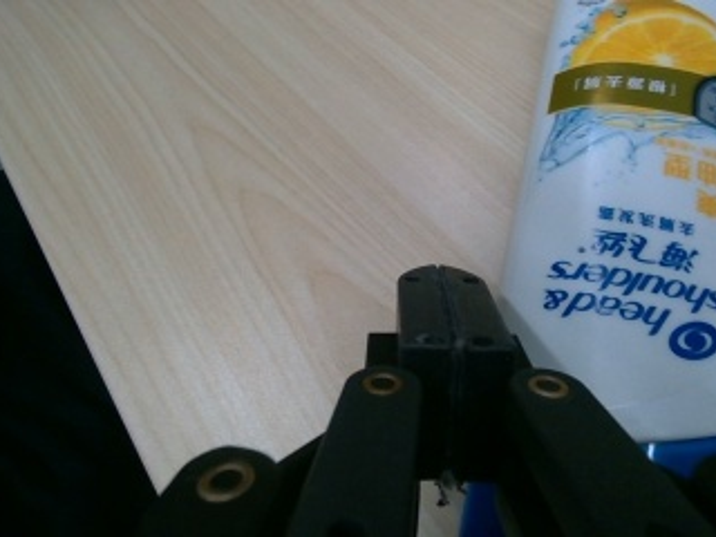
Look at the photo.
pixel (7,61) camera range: 23.4 centimeters
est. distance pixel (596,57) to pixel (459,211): 5.4 centimeters
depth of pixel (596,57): 12.1 centimeters
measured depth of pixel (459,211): 14.5 centimeters
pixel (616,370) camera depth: 10.2 centimeters
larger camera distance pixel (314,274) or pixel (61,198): pixel (61,198)
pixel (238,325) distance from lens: 14.8 centimeters
